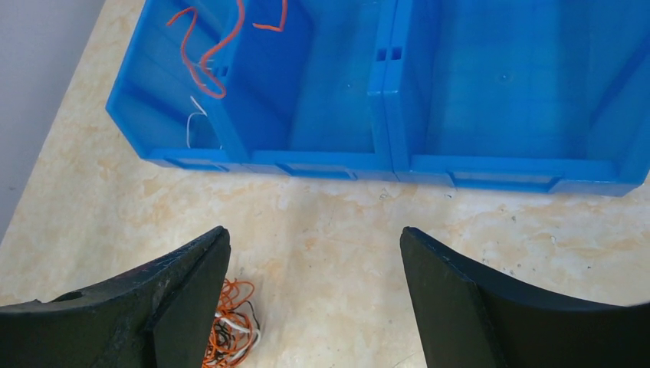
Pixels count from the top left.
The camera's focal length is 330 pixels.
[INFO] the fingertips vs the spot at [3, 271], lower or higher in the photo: Higher.
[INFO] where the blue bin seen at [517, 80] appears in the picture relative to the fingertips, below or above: Above.
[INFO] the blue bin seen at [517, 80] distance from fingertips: 259 millimeters.
